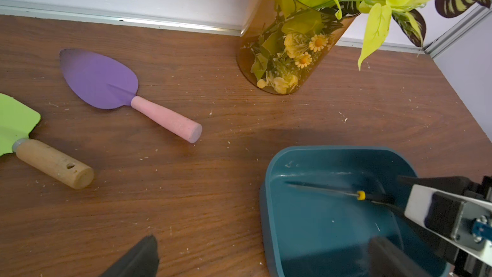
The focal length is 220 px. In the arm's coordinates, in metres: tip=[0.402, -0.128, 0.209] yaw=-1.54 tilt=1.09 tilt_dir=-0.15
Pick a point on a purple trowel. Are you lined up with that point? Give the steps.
Purple trowel: at (103, 81)
Where the gripper would land if lowered straight down: (207, 261)
Offset right in the picture ≈ -0.171 m
Offset up in the picture ≈ 0.196 m
Picture right, in the arm's axes = (cos(yaw), sin(yaw)) = (cos(-1.54), sin(-1.54)) = (0.031, -1.000)
Picture up, in the arm's axes = (-sin(yaw), cos(yaw)) = (1.000, 0.031)
Move = offset right × picture right + offset up × picture up = -0.171 × (0.031, -1.000) + 0.196 × (1.000, 0.031) = (0.191, 0.177) m
Target = tip + move = (0.402, -0.128) + (0.191, 0.177) = (0.593, 0.049) m
Length of the move = √(0.191² + 0.177²) = 0.260 m
Lined up (within 0.02 m)? 0.260 ≥ 0.02, so no
